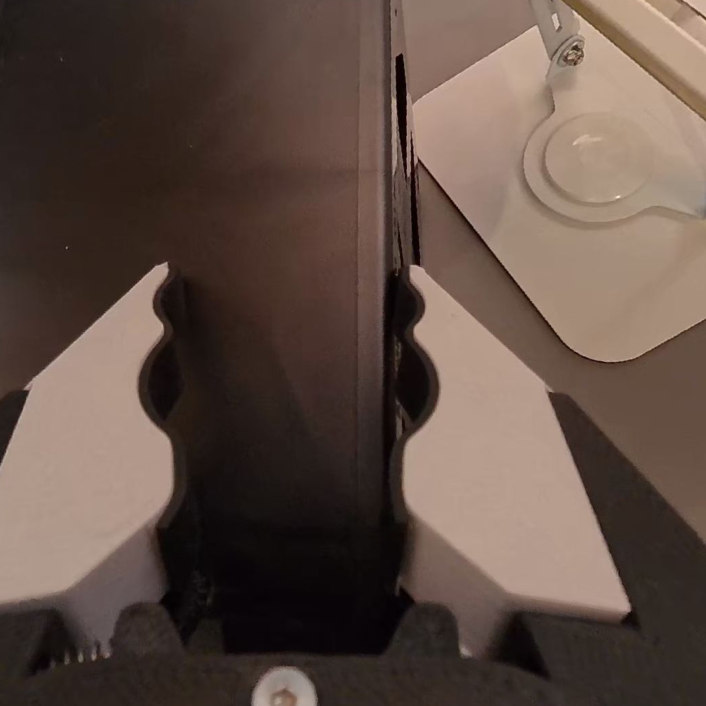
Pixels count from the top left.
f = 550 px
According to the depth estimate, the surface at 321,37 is 163 mm from the camera.
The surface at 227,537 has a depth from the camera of 127 mm.
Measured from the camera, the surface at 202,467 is 133 mm away.
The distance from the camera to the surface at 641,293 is 342 mm.
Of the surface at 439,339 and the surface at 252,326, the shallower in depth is the surface at 439,339.
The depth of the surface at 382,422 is 130 mm.
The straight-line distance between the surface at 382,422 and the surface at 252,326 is 42 mm.
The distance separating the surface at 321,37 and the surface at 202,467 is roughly 131 mm.
